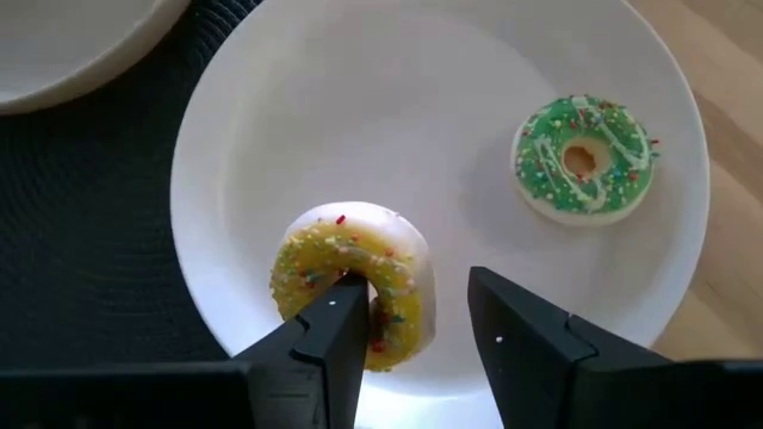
Input: Someone meant to say 'the left one' of the tiny yellow donut located at (346, 237) and the tiny green donut located at (584, 154), as the camera sees them, but said 'the right one' by mistake. Which did they intend, the tiny green donut located at (584, 154) or the tiny yellow donut located at (346, 237)?
A: the tiny green donut B: the tiny yellow donut
Output: B
Input: If a line-scan sensor read this frame column by column starting from the left edge, which would it capture first, the tiny green donut located at (584, 154) or the tiny yellow donut located at (346, 237)?
A: the tiny yellow donut B: the tiny green donut
Output: A
